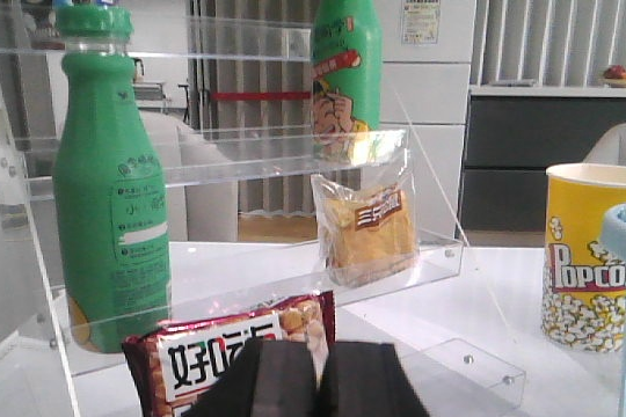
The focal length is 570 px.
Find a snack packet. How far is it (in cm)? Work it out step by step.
Location: (368, 238)
Edges: (317, 232), (413, 222)
Span in pixels = √((413 - 317)² + (232 - 222)²) = 97 px
True span ≈ 8.5 cm
Distance = focal length × true span / span in pixels = 570 × 8.5 / 97 = 49.9 cm
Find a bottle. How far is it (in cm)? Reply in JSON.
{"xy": [107, 176], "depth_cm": 33.5}
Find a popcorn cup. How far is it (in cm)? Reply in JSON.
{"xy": [583, 300], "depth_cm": 57.5}
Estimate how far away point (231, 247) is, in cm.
92.6
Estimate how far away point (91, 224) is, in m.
0.34
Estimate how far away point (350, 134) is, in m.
0.51
